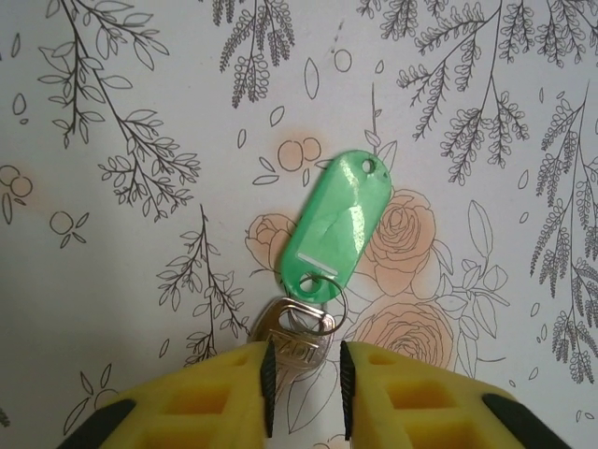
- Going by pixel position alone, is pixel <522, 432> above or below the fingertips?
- below
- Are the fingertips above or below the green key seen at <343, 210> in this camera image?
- below
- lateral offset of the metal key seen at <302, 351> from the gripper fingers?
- left 2 mm
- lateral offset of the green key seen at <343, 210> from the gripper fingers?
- right 10 mm
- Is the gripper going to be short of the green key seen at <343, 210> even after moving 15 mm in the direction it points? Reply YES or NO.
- YES
